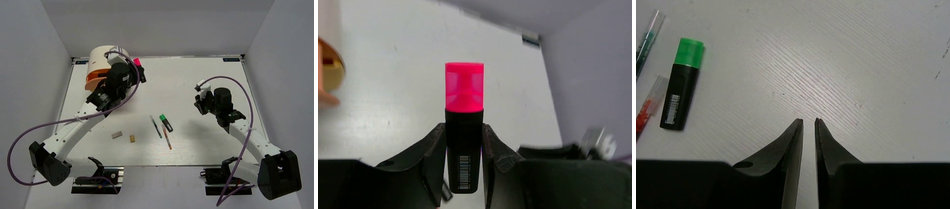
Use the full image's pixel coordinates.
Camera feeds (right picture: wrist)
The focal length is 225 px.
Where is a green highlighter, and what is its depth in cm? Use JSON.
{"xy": [682, 84], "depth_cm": 25.0}
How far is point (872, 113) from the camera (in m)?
0.28
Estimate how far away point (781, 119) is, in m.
0.27
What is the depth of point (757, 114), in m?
0.27
